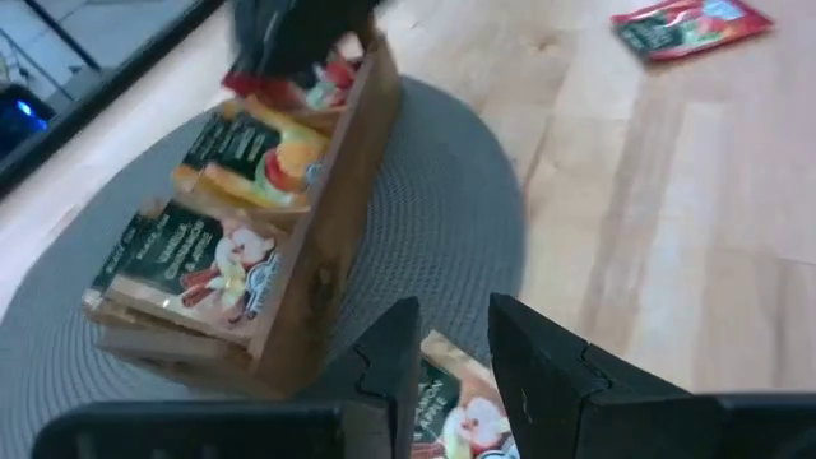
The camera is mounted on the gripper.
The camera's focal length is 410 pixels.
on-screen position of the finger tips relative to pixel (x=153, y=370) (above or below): above
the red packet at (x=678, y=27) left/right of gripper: right
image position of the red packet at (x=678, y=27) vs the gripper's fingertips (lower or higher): higher
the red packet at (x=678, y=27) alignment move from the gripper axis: right 171 millimeters and up 93 millimeters
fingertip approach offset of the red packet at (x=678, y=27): 213 millimeters
